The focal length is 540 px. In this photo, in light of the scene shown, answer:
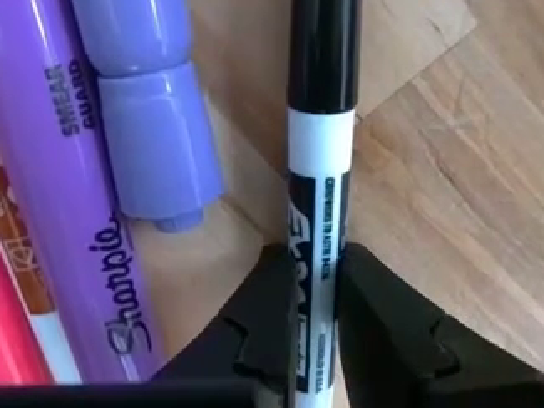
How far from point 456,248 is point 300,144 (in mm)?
36

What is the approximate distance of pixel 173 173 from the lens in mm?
77

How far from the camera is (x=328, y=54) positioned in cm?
7.3

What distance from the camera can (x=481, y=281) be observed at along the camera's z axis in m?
0.099

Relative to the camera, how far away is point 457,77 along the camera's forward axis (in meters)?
0.078

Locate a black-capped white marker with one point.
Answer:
(323, 25)

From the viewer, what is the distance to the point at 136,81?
0.071m

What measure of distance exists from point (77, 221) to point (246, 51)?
3.5 centimetres

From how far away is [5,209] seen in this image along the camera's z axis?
85 millimetres

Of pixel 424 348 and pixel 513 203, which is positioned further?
pixel 513 203

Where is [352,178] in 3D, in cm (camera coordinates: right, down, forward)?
(1.3, -0.4, 8.6)

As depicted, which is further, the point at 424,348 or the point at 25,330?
the point at 25,330

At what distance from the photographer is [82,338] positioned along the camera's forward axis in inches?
3.59

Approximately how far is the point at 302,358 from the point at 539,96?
0.192ft

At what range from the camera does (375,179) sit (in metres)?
0.086

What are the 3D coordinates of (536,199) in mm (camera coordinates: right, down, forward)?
(44, -1, 91)

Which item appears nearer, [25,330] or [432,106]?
[432,106]

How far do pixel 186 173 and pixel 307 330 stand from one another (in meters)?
0.037
